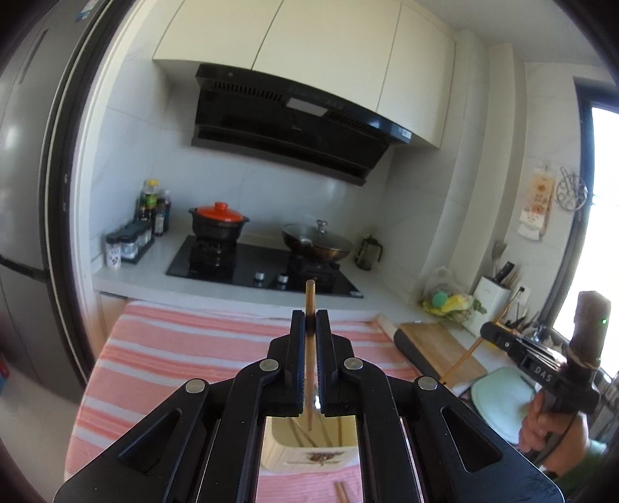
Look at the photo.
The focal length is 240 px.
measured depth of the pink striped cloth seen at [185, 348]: 497 millimeters
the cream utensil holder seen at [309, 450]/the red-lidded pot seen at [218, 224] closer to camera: the cream utensil holder
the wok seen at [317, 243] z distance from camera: 913 millimeters
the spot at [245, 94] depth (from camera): 754 millimeters
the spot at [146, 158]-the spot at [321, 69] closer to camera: the spot at [321, 69]
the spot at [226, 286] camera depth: 738 millimeters
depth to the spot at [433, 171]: 961 millimeters
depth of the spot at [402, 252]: 1115 millimeters
